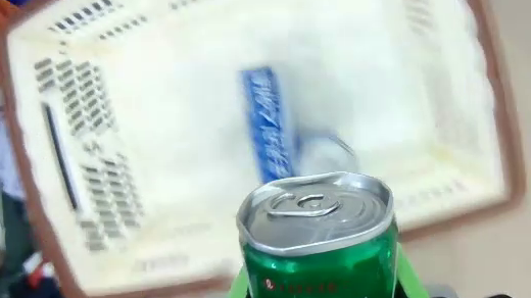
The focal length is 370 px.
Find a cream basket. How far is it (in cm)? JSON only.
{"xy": [81, 150], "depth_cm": 33.0}
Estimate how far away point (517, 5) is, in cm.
40.1
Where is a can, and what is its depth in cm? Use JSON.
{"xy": [320, 272], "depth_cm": 9.8}
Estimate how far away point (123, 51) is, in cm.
41.8
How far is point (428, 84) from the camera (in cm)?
36.7
